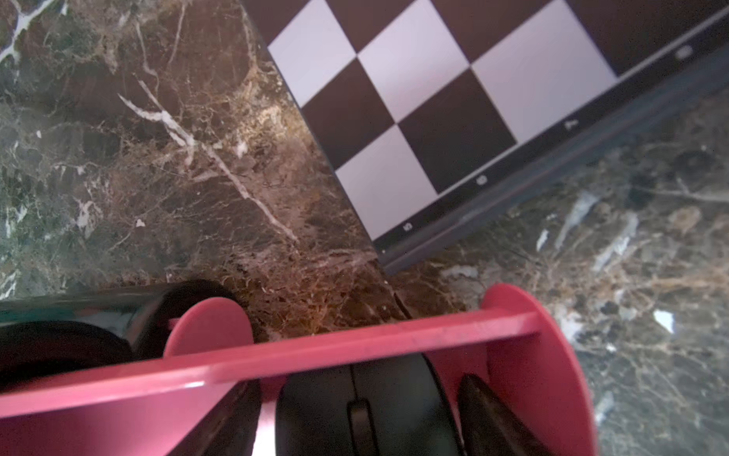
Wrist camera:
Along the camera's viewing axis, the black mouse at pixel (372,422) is 73 mm out.
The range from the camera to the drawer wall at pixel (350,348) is 68 mm.
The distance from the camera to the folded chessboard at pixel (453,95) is 87 mm.
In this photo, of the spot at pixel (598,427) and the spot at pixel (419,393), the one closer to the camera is the spot at pixel (419,393).
